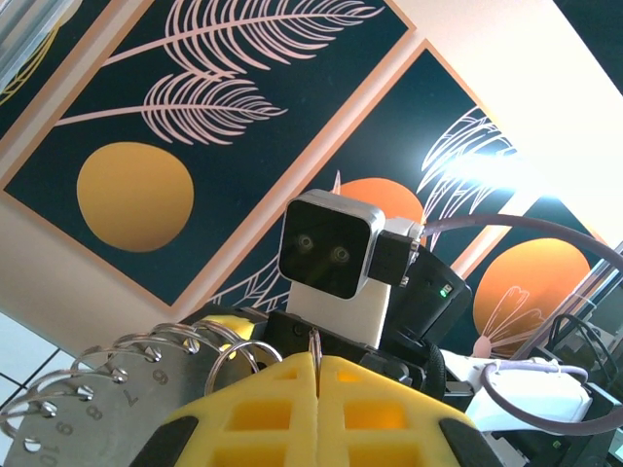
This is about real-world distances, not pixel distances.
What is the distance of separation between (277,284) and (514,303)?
18.76 inches

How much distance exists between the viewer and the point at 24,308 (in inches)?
23.26

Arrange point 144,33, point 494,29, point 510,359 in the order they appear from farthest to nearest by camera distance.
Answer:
1. point 510,359
2. point 494,29
3. point 144,33

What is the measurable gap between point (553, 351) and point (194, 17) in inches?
34.26

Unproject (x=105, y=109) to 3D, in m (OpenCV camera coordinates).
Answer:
(-0.310, -0.192, 0.581)

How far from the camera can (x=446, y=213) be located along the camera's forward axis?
702 millimetres

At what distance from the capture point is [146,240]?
2.074 ft

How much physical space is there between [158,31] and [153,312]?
445mm

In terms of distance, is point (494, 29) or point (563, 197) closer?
point (494, 29)

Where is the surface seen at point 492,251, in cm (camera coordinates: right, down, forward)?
(34.9, 3.0, 73.3)

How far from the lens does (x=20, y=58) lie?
0.542 m

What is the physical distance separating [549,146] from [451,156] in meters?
0.194

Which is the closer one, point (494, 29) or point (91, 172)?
point (91, 172)

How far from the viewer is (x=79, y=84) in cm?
56.8

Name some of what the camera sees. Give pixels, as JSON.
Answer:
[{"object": "keyring", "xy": [313, 342]}]

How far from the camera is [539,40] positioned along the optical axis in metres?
0.656

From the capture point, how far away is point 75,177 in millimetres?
595

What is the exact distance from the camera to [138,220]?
2.045 feet
